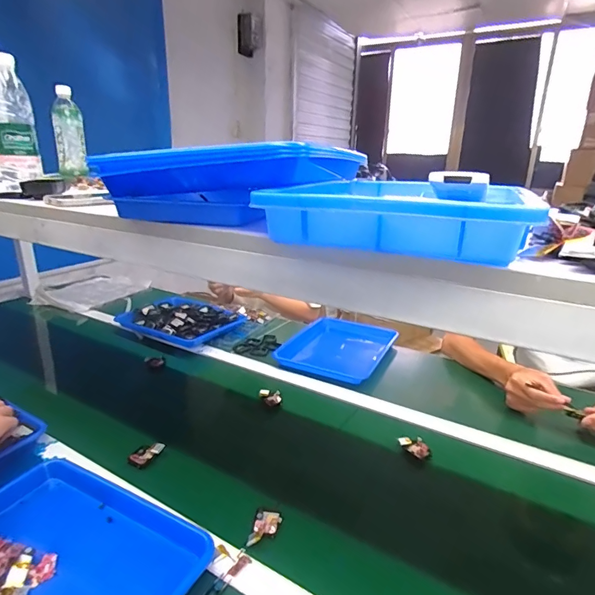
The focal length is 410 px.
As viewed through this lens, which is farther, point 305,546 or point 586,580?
point 586,580

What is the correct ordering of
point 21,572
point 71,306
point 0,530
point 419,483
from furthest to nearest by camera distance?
point 71,306, point 419,483, point 0,530, point 21,572

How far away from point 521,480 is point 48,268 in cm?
204.7

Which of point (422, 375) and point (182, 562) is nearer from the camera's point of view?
point (182, 562)

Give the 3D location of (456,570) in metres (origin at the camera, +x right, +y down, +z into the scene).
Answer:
(0.407, 0.698, 1.057)

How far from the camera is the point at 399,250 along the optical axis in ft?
1.046

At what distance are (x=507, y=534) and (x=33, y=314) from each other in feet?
5.101

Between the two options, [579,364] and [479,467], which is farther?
[579,364]

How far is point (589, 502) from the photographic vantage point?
0.680m

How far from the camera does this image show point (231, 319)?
3.811 feet

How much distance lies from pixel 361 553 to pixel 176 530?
9.68 inches

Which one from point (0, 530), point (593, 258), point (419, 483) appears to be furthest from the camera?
point (419, 483)

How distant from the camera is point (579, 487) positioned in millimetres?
694

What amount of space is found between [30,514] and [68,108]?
2.645 feet

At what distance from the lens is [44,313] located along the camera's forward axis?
4.539 ft

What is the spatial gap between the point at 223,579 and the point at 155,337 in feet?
2.364

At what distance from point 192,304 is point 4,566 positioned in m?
0.853

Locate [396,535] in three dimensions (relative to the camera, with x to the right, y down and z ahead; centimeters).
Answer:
(17.8, 42.7, 74.1)

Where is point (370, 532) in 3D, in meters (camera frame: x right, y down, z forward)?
(0.130, 0.417, 0.734)

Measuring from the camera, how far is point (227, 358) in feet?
3.374

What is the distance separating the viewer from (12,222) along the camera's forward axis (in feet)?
2.024

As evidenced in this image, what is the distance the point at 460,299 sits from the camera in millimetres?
318

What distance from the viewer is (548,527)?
3.230 feet
